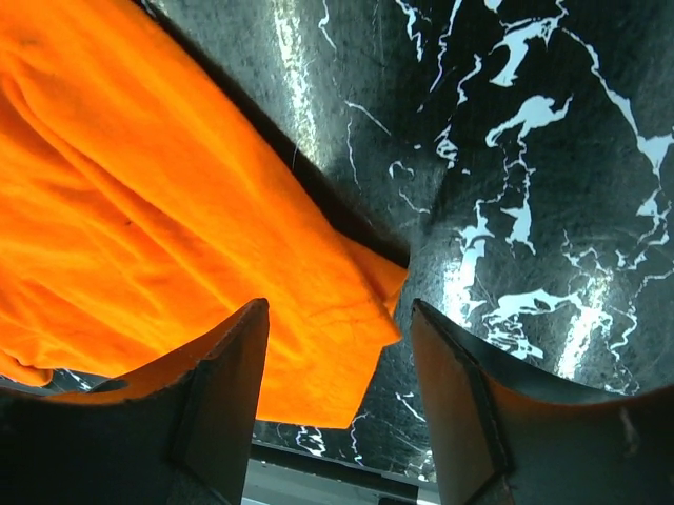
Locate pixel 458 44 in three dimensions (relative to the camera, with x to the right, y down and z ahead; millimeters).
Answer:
(31, -57, 110)

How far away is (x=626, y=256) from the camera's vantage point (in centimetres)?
13.9

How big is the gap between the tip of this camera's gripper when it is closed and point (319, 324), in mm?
34

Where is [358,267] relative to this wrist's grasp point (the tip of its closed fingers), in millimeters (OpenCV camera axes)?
(8, -15, 7)

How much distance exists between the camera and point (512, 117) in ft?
0.389

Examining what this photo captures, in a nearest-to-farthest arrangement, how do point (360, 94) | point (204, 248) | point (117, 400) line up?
point (117, 400), point (360, 94), point (204, 248)

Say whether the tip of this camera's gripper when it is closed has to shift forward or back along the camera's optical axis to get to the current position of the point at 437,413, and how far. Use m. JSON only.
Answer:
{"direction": "back", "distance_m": 0.041}

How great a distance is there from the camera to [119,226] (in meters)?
0.184

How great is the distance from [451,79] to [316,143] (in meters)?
0.048

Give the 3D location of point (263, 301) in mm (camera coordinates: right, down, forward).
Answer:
(-28, 16, 148)

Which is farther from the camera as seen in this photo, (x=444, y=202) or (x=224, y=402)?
(x=444, y=202)

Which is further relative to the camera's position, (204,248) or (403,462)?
(403,462)

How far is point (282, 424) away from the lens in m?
0.310

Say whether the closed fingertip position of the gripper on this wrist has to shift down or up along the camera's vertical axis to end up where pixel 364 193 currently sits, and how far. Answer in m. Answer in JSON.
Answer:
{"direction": "up", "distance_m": 0.043}

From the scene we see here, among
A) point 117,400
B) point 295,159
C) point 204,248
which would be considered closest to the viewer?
point 117,400

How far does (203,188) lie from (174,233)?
3.5 centimetres

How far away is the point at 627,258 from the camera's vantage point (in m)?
0.139

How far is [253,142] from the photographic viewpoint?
5.47 inches

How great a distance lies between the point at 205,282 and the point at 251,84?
0.313 ft

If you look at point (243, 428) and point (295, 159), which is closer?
point (243, 428)

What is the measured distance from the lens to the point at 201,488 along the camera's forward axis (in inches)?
3.20

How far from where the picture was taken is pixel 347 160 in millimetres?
143

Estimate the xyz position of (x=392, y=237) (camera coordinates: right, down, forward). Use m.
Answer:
(0.020, -0.008, 0.160)

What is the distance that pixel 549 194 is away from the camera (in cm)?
13.1

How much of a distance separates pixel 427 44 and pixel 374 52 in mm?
15

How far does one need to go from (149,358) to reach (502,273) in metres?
0.220

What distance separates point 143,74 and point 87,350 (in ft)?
0.656
